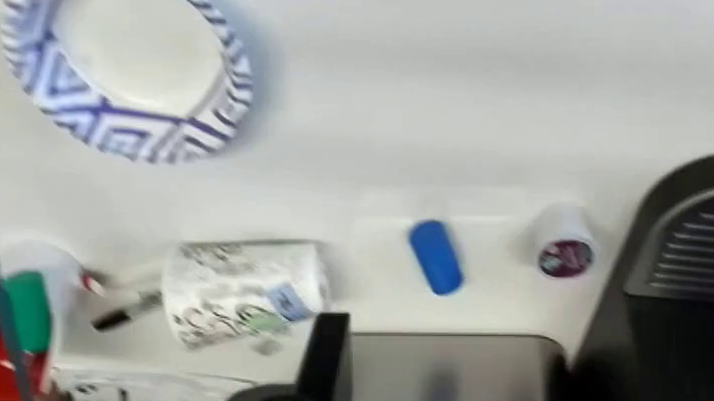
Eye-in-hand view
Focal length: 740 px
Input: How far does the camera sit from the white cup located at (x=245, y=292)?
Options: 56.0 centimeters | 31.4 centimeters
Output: 56.0 centimeters
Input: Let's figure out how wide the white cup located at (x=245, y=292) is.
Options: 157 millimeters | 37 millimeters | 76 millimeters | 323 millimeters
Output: 76 millimeters
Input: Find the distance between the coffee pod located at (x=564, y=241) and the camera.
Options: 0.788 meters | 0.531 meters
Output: 0.531 meters
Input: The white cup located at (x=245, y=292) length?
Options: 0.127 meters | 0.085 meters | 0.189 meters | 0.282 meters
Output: 0.127 meters
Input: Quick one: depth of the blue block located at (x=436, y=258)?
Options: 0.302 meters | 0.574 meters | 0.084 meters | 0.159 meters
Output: 0.574 meters
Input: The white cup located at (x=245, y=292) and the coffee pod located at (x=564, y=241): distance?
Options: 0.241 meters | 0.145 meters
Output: 0.241 meters
